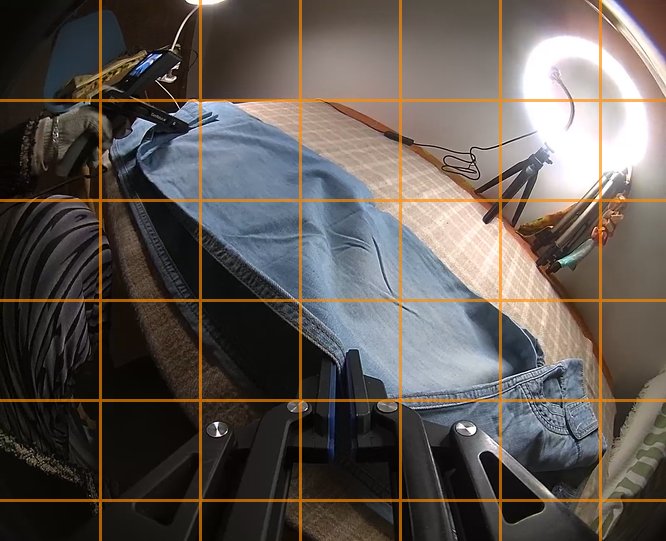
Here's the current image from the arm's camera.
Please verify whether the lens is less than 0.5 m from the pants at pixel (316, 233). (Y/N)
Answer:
Y
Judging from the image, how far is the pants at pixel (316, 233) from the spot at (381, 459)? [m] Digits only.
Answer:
0.187
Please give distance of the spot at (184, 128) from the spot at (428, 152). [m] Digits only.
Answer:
0.502
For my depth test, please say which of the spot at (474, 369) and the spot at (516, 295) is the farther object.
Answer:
spot at (516, 295)
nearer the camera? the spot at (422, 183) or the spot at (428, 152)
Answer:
spot at (422, 183)
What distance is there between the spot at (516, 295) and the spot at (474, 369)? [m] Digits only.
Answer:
0.188
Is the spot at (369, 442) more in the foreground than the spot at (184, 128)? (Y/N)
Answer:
Y
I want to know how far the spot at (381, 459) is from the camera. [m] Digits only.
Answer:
0.065
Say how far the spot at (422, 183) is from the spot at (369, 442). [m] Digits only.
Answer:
0.427
